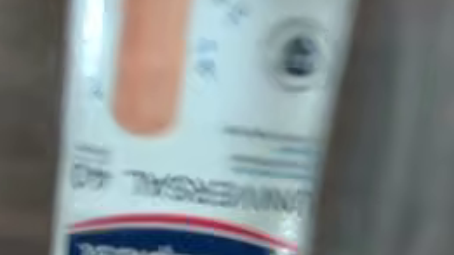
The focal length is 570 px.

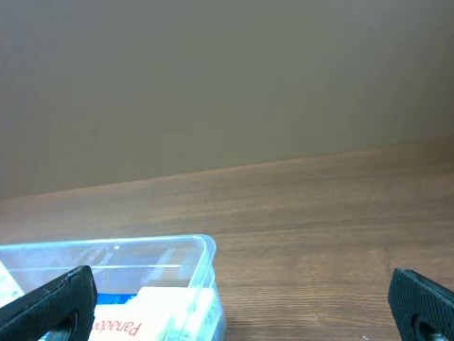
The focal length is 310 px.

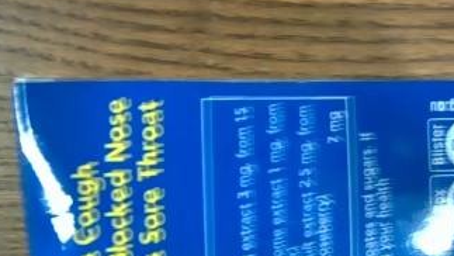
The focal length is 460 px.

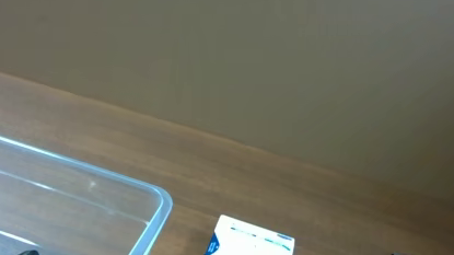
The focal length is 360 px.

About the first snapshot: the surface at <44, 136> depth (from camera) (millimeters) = 214
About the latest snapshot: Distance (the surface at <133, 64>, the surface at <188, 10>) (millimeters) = 138
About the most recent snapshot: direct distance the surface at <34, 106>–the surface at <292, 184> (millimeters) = 436
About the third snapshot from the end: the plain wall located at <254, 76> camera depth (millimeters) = 559
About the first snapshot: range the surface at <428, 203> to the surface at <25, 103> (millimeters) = 157
